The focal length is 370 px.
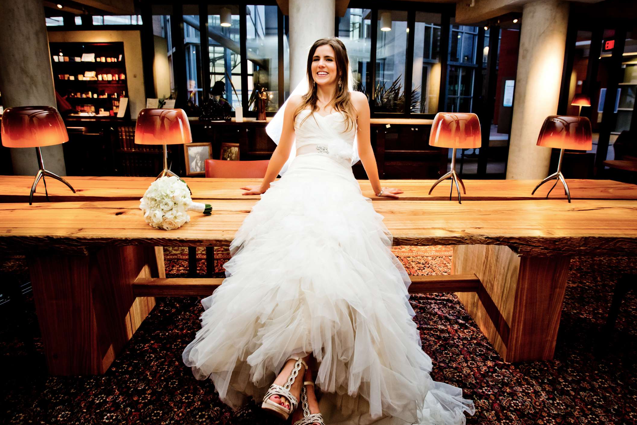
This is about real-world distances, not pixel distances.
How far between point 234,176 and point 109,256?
1376mm

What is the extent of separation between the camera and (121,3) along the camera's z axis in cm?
645

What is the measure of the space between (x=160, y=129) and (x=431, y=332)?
2078 millimetres

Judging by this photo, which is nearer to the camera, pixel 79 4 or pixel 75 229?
pixel 75 229

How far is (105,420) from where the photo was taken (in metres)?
1.57

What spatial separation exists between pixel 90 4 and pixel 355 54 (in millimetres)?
4919

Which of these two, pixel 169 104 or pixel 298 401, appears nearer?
pixel 298 401

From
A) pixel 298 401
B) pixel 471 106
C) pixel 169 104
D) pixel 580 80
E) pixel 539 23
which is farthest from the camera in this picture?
pixel 580 80

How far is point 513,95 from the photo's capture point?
5.88 meters

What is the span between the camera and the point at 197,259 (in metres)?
3.27

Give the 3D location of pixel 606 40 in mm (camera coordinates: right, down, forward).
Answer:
(7473, -4494, 9876)

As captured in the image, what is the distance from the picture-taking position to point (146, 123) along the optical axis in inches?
90.6

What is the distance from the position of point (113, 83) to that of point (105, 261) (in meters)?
7.38

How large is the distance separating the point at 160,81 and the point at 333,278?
7669 mm

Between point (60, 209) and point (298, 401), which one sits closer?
point (298, 401)

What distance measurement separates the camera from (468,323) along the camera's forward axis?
2.38 m

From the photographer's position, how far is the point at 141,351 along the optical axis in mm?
2030

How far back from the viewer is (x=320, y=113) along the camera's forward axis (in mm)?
2251

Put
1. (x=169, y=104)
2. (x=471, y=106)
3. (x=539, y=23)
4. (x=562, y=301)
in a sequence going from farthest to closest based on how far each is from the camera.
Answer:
(x=471, y=106) > (x=169, y=104) > (x=539, y=23) > (x=562, y=301)

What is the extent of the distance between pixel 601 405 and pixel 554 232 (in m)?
0.79

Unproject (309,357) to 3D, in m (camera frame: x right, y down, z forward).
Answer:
(-0.03, 0.54, 1.39)

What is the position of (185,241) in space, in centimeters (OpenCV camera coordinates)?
(-59, 13, 163)

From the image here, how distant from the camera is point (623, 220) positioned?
1999 mm
